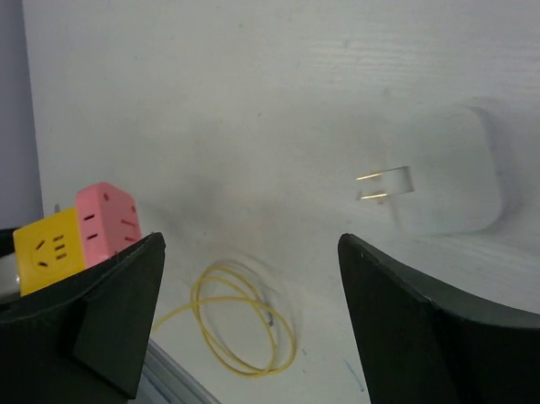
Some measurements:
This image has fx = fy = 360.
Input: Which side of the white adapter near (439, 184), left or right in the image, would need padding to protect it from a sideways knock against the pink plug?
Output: left
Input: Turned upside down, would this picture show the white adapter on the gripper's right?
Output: no
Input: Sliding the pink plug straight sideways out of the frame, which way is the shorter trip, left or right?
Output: left
